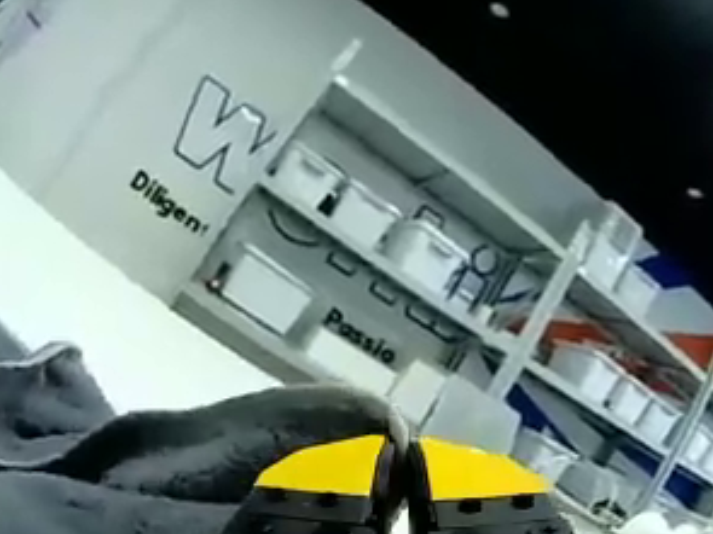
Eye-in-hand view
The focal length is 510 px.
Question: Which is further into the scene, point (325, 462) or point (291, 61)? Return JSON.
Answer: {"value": "point (291, 61)"}

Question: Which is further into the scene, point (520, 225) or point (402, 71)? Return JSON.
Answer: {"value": "point (402, 71)"}

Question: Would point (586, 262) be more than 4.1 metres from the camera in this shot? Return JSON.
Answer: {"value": false}

